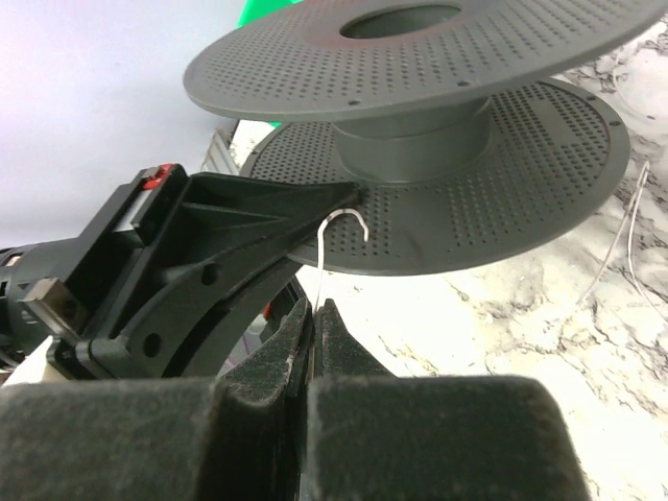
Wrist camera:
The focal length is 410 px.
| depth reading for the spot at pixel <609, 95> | 267 millimeters |
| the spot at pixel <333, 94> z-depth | 122 millimeters |
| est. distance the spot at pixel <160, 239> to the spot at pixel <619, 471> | 309 millimeters |
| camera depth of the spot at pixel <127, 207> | 167 millimeters |
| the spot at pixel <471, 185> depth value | 179 millimeters |
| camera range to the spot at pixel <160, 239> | 159 millimeters |
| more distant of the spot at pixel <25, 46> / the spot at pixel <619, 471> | the spot at pixel <25, 46> |
